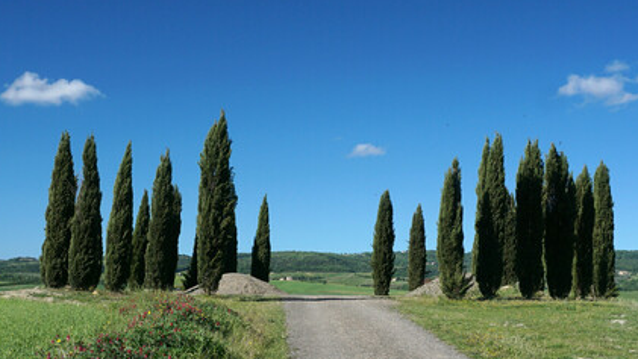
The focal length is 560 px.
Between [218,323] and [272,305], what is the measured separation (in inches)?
439

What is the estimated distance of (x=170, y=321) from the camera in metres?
13.4

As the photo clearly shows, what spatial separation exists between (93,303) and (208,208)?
10.8 metres

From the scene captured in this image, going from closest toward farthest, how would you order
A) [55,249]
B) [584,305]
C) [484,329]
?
[484,329] → [584,305] → [55,249]

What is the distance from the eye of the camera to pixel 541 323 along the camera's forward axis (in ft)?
66.1

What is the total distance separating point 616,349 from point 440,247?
77.6 ft

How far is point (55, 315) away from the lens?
1870cm

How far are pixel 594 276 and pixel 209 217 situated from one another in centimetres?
2642

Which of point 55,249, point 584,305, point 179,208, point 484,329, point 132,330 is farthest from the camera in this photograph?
point 179,208

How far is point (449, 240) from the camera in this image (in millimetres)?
37848

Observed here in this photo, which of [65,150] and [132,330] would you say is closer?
[132,330]

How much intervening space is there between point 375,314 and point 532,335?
7.30 metres

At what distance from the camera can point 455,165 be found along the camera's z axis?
134 ft

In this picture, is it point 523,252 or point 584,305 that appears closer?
point 584,305

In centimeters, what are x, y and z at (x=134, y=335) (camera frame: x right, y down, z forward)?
(-393, 332, 1151)

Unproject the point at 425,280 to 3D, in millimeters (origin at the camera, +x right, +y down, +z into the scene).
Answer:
(9090, 8933, 48482)

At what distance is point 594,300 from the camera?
33.8 meters

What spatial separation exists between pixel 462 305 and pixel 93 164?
24.8 m

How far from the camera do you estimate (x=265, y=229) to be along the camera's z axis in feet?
156

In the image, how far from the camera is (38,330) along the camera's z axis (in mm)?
14309

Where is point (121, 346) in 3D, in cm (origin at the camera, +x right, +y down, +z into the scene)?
(-365, 309, 1002)

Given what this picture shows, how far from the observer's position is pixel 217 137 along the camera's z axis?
35.6 m

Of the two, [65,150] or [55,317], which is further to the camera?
[65,150]
